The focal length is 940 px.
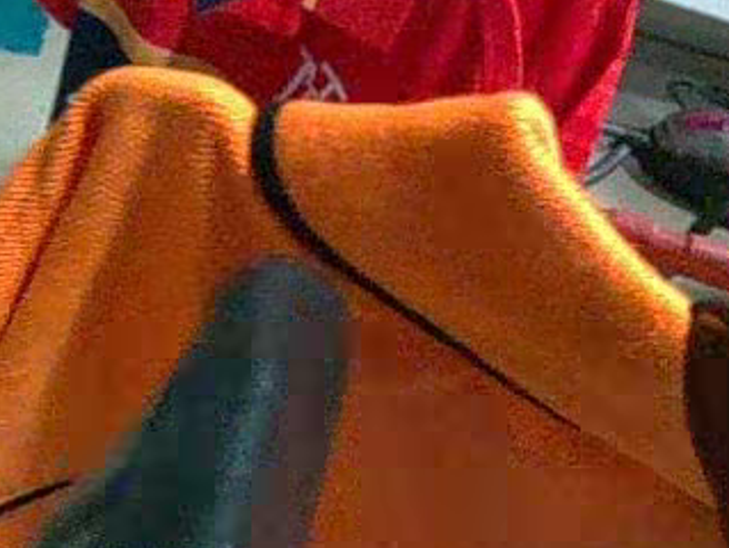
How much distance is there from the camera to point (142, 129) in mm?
154

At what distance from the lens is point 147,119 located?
6.03 inches

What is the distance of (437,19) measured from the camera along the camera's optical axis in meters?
0.508

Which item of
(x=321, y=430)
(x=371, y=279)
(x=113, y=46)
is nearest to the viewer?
(x=321, y=430)

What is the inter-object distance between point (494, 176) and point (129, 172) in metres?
0.067

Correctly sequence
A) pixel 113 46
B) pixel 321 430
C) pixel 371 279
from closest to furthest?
pixel 321 430 < pixel 371 279 < pixel 113 46

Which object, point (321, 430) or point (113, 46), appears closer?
point (321, 430)

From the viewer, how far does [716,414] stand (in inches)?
3.70

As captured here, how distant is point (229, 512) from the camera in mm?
64

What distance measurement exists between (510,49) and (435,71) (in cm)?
4.6

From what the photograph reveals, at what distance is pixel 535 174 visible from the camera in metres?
0.118

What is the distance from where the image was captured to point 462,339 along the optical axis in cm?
13.6

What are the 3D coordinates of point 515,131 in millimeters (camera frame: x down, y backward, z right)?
(-18, -119, 20)

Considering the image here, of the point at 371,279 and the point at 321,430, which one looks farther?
the point at 371,279

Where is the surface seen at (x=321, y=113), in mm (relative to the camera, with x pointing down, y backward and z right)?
(-24, -141, -6)

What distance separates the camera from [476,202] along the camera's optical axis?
0.125 metres

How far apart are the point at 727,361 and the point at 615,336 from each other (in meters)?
0.027

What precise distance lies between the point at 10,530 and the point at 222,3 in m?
0.425

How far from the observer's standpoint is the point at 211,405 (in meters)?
0.072

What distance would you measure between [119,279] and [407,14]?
0.366m

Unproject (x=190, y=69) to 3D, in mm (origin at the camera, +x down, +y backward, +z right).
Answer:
(-128, -589, -107)

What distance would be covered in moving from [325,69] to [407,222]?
1.395 ft

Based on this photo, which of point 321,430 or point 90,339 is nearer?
point 321,430
